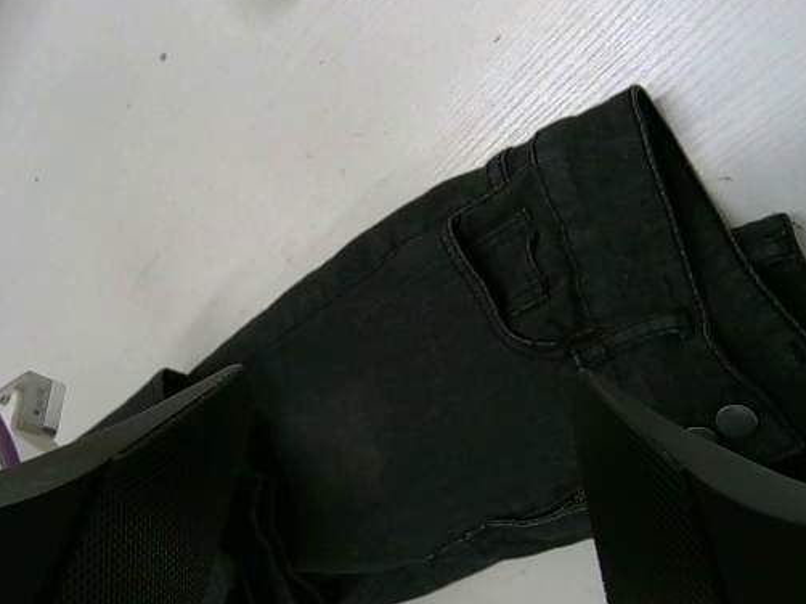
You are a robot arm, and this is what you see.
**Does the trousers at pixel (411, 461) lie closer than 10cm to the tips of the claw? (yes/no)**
No.

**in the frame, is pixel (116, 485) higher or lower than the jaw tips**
Lower.

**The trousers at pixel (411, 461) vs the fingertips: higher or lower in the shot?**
Lower.

